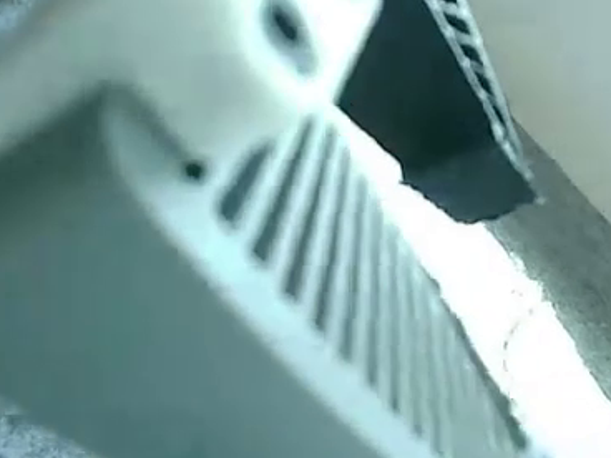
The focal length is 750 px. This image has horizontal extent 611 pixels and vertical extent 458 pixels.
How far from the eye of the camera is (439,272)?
1.324 feet

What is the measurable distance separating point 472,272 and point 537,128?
0.536 feet

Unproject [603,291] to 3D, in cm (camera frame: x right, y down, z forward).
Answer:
(18.3, 3.8, 45.6)

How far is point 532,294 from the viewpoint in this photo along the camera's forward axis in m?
0.426

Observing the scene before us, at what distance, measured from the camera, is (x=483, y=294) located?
0.408 metres

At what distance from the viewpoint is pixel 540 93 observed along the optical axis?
0.523 m

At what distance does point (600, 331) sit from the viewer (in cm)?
43.1

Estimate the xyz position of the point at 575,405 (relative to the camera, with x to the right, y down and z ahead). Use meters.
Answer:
(0.141, 0.092, 0.383)

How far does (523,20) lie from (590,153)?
100 mm

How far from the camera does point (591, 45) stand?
1.606 feet

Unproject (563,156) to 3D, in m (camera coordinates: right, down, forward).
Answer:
(0.178, -0.050, 0.521)

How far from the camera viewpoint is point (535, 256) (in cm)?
45.0

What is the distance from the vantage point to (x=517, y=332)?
400 millimetres

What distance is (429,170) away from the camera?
9.7cm
